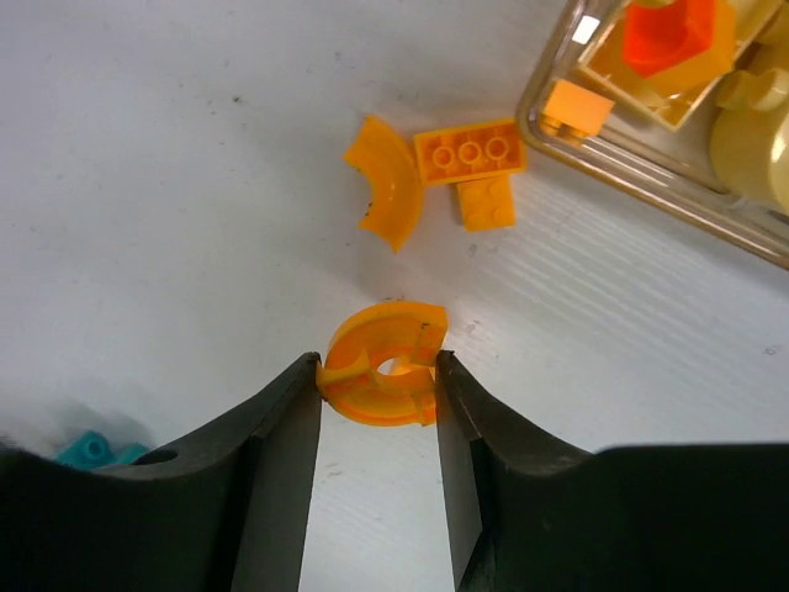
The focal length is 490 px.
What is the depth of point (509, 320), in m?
0.17
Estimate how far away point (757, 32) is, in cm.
11.7
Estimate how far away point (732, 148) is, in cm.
12.6
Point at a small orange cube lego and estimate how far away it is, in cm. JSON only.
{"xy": [486, 197], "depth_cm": 15.1}
